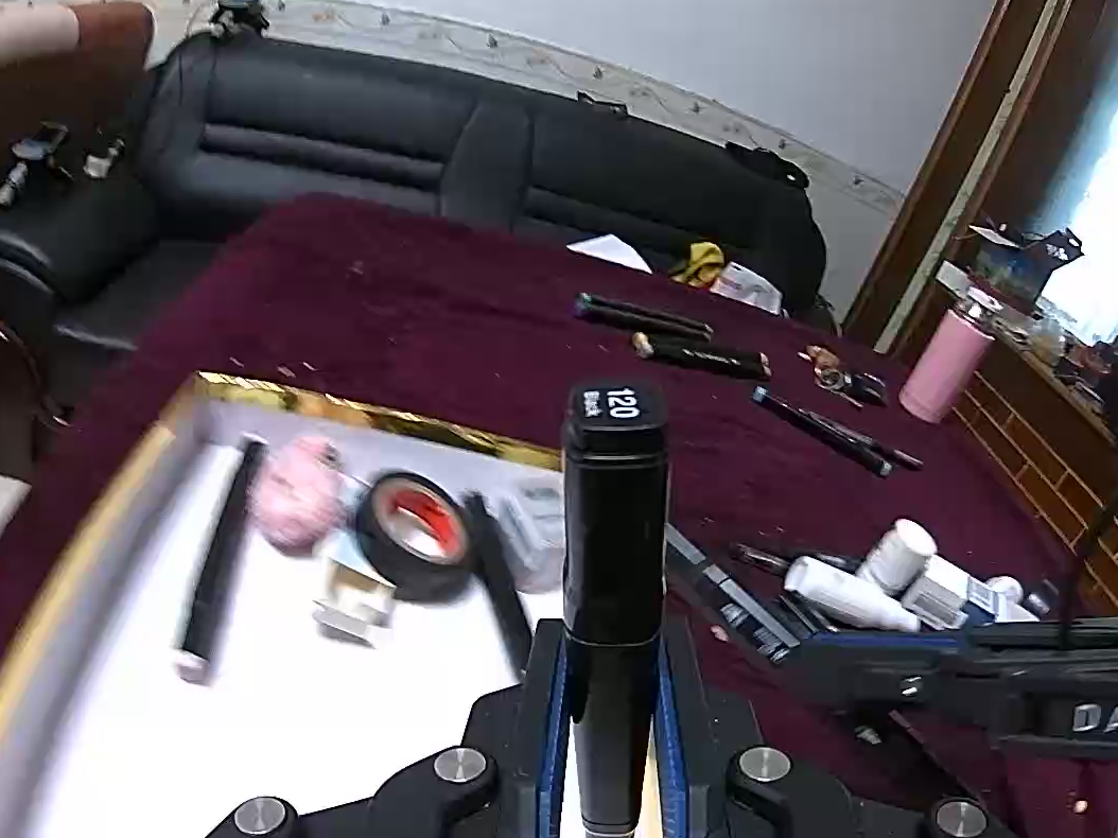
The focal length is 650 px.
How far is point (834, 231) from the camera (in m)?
1.836
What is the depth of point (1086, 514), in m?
0.985
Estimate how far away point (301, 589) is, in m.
0.260
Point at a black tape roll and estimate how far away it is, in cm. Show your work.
Location: (408, 526)
Edges: (372, 484), (461, 590)
Apparent size = sqrt((461 - 372)**2 + (590 - 484)**2) = 138 px
Real size ~ 6.2 cm
Depth = focal length * real size / apparent size = 650 * 6.2 / 138 = 29.2 cm
